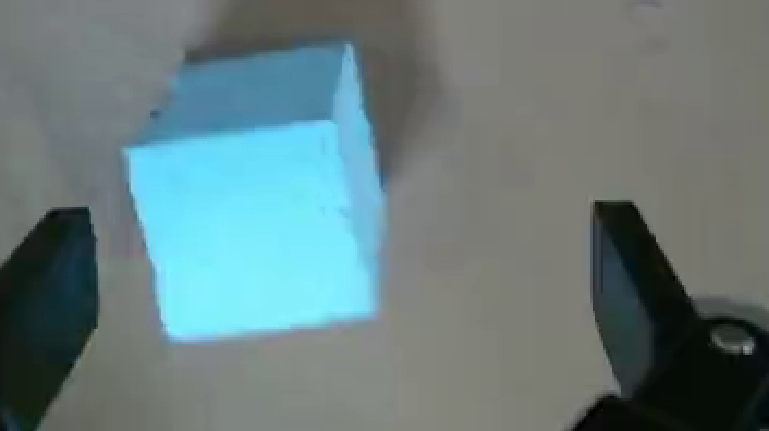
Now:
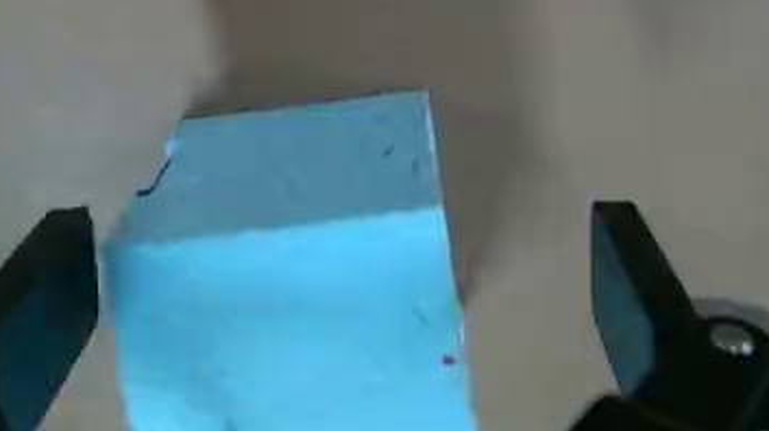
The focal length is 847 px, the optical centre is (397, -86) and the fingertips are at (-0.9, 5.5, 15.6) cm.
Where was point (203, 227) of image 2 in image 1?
[191, 133]
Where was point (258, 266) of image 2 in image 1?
[222, 159]
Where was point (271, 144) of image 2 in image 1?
[239, 78]
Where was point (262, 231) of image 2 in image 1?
[223, 136]
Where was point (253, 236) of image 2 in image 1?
[220, 138]
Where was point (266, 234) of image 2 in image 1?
[226, 138]
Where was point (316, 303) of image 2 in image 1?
[258, 184]
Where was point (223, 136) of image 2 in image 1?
[208, 70]
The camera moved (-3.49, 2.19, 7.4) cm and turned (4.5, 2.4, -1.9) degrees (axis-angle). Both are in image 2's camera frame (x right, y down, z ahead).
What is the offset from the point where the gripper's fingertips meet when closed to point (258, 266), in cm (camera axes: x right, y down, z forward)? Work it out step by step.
In image 1: (222, 159)
Lens distortion: small
Corrected for the turn = (222, 159) rotated by (-4.5, -2.4, 1.9) degrees = (170, 229)
Disparity in x = 170 - 258 = -88 px
Pixels from centre = 170 - 397 = -227 px
Depth = (focal length * move right - pixels from centre * move ahead) / disparity = (847 * (-3.49) - (-227) * 7.4) / (-88) = (-2956.03 - (-1679.8)) / (-88) = -1276.23 / (-88) = 14.5 cm
Right of the camera = (x - centre x) * depth / focal length = (258 - 397) * 14.5 / 847 = -2.4 cm
Down from the camera = (y - centre y) * depth / focal length = (266 - (-86)) * 14.5 / 847 = 6.0 cm
From the fingertips = (right, down, depth) - fingertips = (-2.4, 6.0, 14.5) - (-0.9, 5.5, 15.6) = (-1.5, 0.5, -1.1) cm
Between the fingers? yes
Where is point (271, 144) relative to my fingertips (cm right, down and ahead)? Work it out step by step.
In image 1: (239, 78)
Lens distortion: small
Corrected for the turn = (239, 78) rotated by (-4.5, -2.4, 1.9) degrees = (192, 144)
Disparity in x = 192 - 271 = -79 px
Pixels from centre = 192 - 397 = -205 px
Depth = (focal length * move right - pixels from centre * move ahead) / disparity = (847 * (-3.49) - (-205) * 7.4) / (-79) = (-2956.03 - (-1517)) / (-79) = -1439.03 / (-79) = 18.2 cm
Right of the camera = (x - centre x) * depth / focal length = (271 - 397) * 18.2 / 847 = -2.7 cm
Down from the camera = (y - centre y) * depth / focal length = (144 - (-86)) * 18.2 / 847 = 4.9 cm
From the fingertips = (right, down, depth) - fingertips = (-2.7, 4.9, 18.2) - (-0.9, 5.5, 15.6) = (-1.8, -0.6, 2.6) cm
Between the fingers? no
